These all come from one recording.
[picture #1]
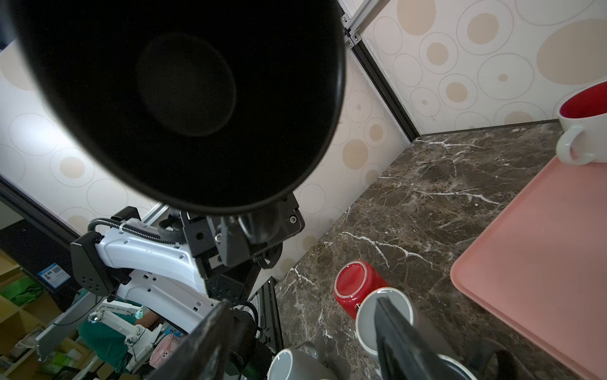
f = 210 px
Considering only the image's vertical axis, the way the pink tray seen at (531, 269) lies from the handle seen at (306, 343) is up.
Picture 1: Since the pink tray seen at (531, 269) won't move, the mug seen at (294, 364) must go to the right in the image to meet it.
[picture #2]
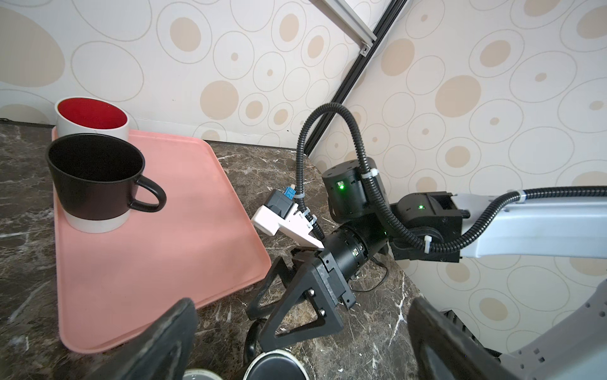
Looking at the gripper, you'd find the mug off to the left in this shot.
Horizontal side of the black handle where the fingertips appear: right
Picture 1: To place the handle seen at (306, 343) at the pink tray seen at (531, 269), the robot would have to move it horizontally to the right in the image.
